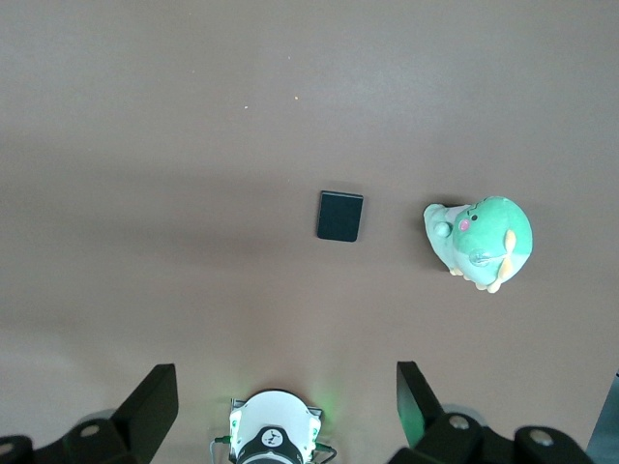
What is the direct line distance between pixel column 332, row 391 and pixel column 348, row 98 in inches? Number only.
22.4
What is the direct line distance between pixel column 477, row 441 and pixel column 90, row 115 in inches? Number only.
27.8
What is the direct line distance between pixel column 28, row 58 and pixel column 563, row 248 in inches? Number only.
37.9
Is pixel column 348, row 98 nearer than 60 inches to the camera or not? (yes/no)
yes
Tell me if pixel column 521, row 304 is farther away than pixel column 28, row 58. (yes/no)
yes
